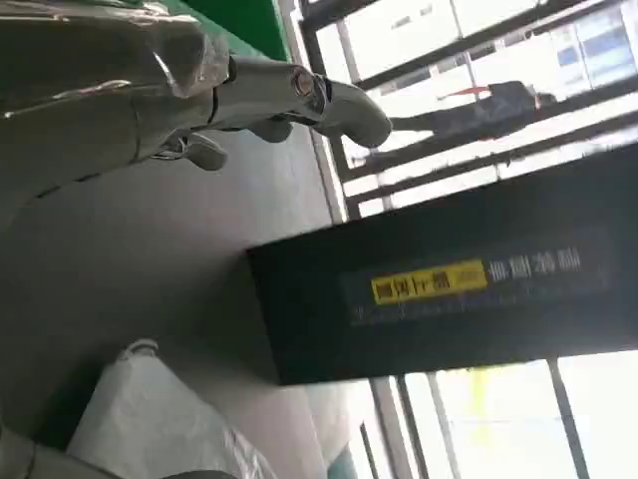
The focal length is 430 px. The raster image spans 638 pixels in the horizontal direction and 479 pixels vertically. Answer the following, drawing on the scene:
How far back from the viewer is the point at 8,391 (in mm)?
134

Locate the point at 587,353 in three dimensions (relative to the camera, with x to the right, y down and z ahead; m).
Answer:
(0.132, 0.056, 0.219)

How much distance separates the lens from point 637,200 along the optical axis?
0.21m

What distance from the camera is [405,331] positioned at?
25.9 centimetres

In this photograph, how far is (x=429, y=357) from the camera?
25.3 centimetres

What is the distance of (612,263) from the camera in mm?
214

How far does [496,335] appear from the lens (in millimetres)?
237

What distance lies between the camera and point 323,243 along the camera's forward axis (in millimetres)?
283

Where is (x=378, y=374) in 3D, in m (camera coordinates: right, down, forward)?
(0.036, 0.084, 0.267)

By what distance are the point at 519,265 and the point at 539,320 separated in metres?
0.03

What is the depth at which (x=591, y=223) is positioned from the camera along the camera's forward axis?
21.7 centimetres

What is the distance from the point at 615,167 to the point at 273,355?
0.23 meters

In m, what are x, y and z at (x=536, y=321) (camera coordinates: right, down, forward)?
(0.112, 0.043, 0.228)

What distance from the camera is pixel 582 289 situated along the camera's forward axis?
21.9cm

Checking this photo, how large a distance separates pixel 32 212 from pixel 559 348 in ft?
0.84

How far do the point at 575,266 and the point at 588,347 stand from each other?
40mm

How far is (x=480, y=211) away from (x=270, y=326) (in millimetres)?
158

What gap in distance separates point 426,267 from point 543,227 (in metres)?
0.06
